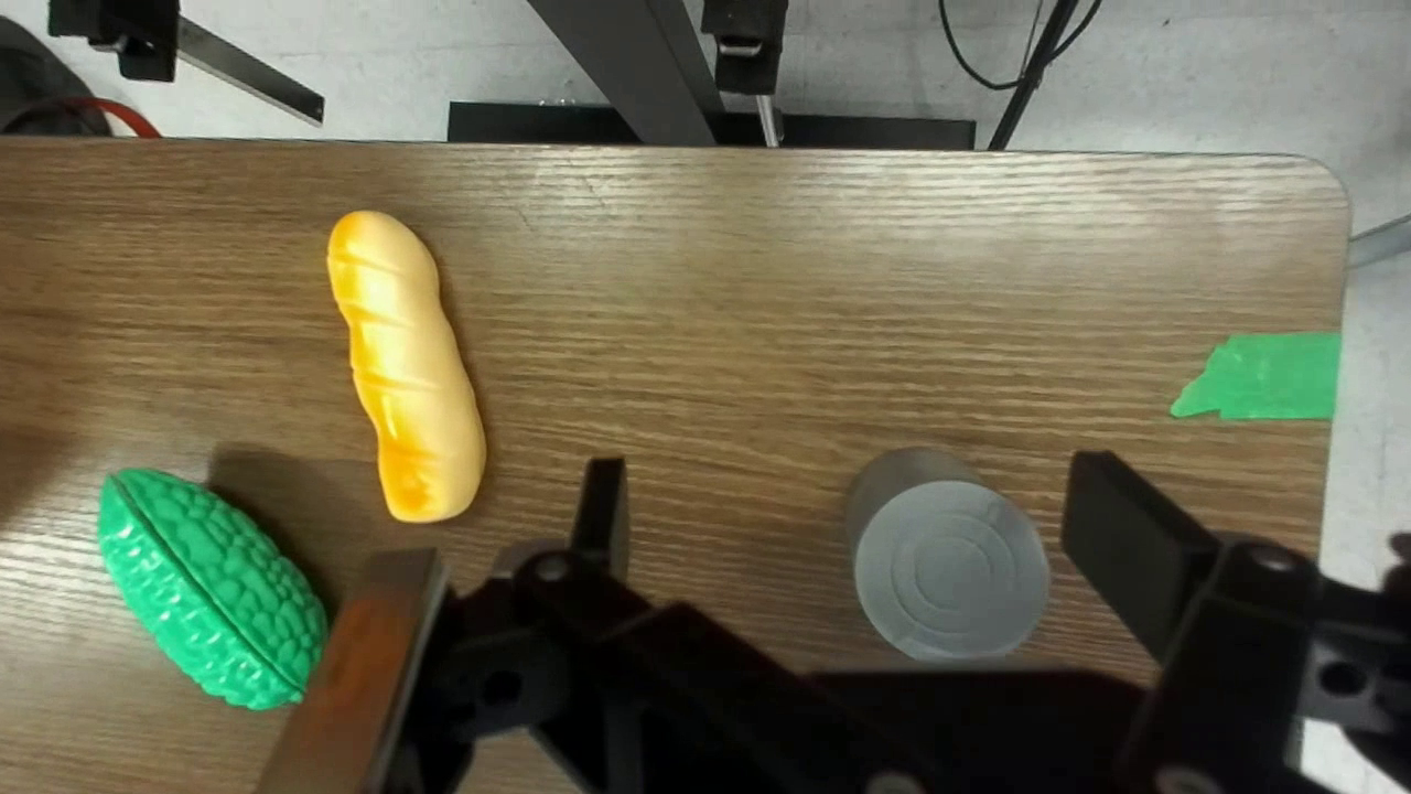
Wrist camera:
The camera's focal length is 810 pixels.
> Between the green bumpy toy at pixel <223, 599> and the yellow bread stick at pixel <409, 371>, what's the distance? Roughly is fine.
Approximately 88 millimetres.
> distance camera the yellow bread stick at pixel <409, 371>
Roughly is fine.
Approximately 255 millimetres.
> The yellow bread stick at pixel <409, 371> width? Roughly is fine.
Approximately 32 millimetres.
